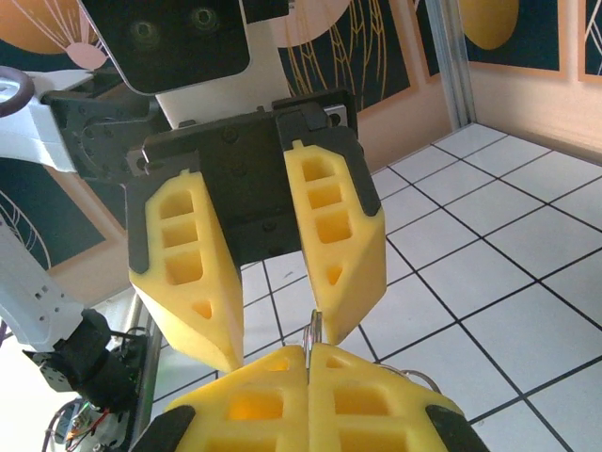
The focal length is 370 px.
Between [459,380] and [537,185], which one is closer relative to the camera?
[459,380]

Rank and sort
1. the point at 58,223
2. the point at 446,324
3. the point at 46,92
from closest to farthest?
1. the point at 46,92
2. the point at 446,324
3. the point at 58,223

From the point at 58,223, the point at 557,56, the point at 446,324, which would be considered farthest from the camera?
the point at 58,223

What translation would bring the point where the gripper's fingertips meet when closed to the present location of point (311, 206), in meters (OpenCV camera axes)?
(0.002, -0.042, 0.028)

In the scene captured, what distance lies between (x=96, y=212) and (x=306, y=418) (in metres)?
0.784

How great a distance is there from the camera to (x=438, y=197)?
2.000 ft

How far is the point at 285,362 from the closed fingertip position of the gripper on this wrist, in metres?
0.014

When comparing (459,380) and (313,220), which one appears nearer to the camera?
(313,220)

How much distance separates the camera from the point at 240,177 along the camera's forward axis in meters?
0.152

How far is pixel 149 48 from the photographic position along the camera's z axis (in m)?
0.117

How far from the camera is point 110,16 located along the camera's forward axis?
108mm

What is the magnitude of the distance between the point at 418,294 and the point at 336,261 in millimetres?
395

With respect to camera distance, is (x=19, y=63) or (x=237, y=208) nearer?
(x=237, y=208)

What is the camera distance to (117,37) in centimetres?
11.2

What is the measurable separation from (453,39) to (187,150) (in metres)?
0.741

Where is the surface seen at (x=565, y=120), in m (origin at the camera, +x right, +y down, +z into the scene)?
(0.408, -0.169, 0.566)

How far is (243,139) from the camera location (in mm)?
144

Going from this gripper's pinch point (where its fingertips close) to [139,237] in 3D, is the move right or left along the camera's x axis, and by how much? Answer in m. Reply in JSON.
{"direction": "left", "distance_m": 0.052}

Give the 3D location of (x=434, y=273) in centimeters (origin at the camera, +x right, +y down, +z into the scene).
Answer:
(17.4, 5.7, 48.4)

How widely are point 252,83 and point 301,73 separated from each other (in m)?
0.605

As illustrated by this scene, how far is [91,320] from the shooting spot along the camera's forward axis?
0.489 meters

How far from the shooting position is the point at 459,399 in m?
0.348

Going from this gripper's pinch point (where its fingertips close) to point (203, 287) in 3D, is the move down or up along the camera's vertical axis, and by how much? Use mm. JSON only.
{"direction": "up", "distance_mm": 18}

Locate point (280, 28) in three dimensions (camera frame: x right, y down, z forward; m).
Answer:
(-0.036, -0.360, 0.661)

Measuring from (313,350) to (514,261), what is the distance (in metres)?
0.444

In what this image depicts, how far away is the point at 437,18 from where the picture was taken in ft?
2.280

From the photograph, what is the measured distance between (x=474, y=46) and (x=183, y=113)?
718 millimetres
